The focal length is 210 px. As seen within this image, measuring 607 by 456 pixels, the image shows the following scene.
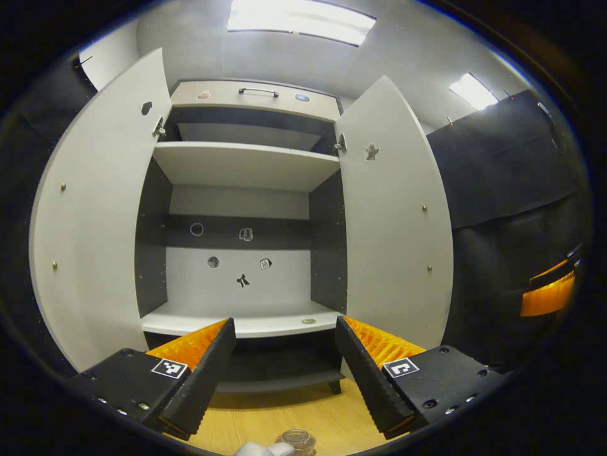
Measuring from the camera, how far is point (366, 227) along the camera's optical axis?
1.290 feet

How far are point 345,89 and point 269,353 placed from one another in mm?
2225

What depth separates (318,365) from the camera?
48.5cm

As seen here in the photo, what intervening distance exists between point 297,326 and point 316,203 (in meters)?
0.42

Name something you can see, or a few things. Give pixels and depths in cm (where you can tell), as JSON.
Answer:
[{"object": "wooden table", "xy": [274, 418]}, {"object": "bottle", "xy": [297, 439]}, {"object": "cabinet", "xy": [249, 209], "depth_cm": 63.4}]

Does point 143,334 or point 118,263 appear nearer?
point 118,263

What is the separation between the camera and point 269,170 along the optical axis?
51.3cm

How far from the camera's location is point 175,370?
0.186 feet

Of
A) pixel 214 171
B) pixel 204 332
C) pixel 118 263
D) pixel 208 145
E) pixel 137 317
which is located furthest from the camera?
pixel 214 171

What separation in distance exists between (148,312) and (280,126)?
2.139 feet

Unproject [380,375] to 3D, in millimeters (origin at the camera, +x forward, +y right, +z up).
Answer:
(66, 38, -77)

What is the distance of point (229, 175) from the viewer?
20.77 inches

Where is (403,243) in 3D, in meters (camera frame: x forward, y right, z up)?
(0.298, 0.159, -0.027)

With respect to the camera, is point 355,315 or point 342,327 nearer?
point 342,327

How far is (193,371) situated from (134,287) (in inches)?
12.80

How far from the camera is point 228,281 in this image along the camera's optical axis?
1.905ft

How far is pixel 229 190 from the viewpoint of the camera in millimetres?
617

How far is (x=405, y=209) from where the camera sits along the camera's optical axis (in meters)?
0.30
